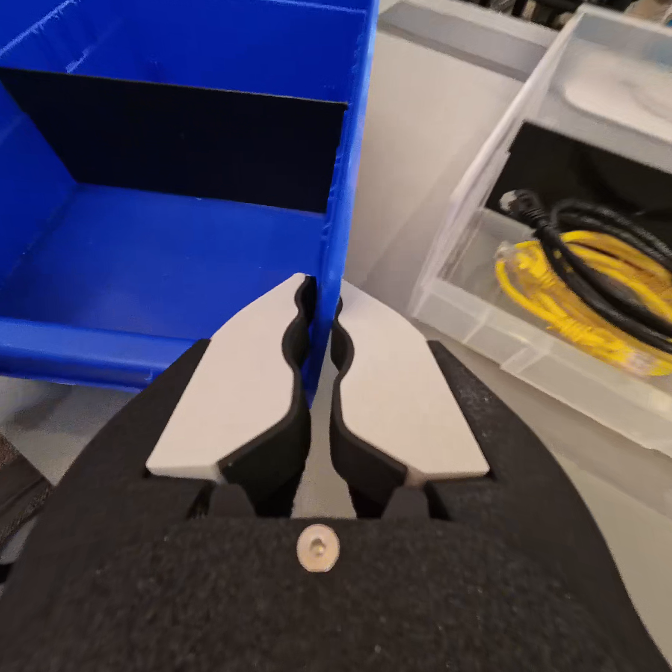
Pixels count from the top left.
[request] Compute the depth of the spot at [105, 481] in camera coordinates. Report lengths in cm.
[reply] Somewhere near 6.1 cm.
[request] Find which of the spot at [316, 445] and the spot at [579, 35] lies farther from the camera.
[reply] the spot at [579, 35]
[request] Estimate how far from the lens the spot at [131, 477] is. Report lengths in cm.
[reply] The spot at [131, 477] sits about 6.2 cm away.
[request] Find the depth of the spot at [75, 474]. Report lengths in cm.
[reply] Somewhere near 6.2 cm.
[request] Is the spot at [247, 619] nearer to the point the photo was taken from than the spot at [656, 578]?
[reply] Yes.
